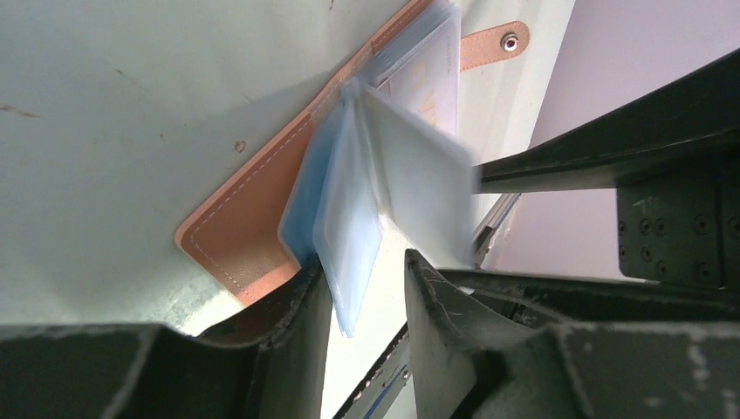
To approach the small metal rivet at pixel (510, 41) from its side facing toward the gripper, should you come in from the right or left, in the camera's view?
left
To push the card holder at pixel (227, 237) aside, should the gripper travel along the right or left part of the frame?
left
